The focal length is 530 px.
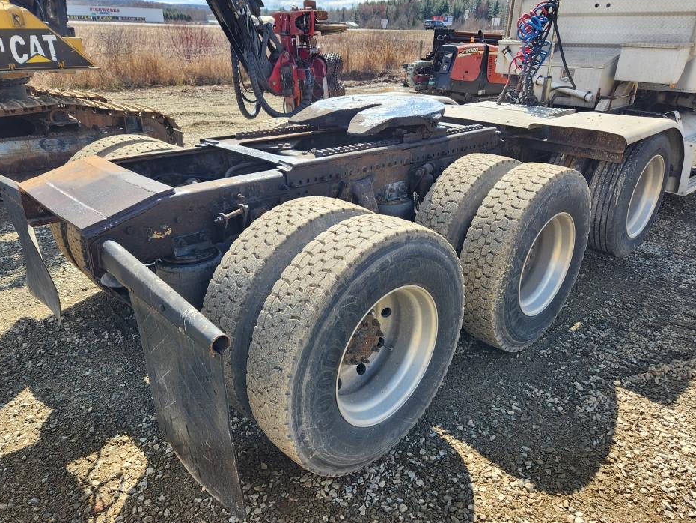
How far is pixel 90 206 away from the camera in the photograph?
264 centimetres

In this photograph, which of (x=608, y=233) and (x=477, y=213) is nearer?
(x=477, y=213)

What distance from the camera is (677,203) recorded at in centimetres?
689

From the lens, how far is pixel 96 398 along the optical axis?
3.20 m

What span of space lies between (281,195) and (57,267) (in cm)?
293

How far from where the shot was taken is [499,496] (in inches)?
101

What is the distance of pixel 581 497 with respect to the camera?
2.59 metres

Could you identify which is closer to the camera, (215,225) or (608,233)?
(215,225)

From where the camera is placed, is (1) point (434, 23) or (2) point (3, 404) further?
(1) point (434, 23)

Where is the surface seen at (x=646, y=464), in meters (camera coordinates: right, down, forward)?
(1.56, 1.06, 2.79)

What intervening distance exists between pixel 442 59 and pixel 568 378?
9461 millimetres

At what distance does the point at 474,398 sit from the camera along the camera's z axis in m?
3.25

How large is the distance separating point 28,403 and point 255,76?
254 inches

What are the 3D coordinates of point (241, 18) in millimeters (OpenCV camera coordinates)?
(-1532, -3485, 7634)

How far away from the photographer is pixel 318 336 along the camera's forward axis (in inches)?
84.5

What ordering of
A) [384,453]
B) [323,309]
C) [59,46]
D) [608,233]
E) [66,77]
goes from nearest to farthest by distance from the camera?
1. [323,309]
2. [384,453]
3. [608,233]
4. [59,46]
5. [66,77]

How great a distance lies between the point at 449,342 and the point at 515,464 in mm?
703

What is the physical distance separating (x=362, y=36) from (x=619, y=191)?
28276 mm

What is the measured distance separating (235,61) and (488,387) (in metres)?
6.41

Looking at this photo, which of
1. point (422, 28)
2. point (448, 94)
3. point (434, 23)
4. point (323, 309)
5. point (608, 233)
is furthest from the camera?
point (422, 28)

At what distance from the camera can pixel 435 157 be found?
3983mm

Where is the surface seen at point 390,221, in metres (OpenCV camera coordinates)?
(0.20, -0.19, 2.55)

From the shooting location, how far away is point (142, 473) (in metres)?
2.65
